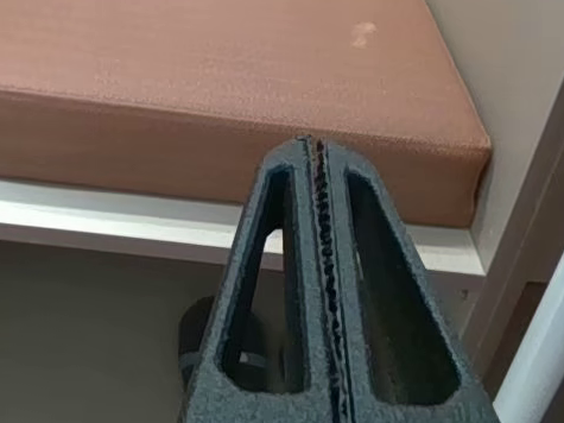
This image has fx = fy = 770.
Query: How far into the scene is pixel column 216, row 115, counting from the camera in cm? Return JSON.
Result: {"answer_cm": 61.6}
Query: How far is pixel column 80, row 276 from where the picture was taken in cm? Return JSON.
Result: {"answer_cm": 104.9}
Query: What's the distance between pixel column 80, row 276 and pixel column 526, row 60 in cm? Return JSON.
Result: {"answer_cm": 67.8}
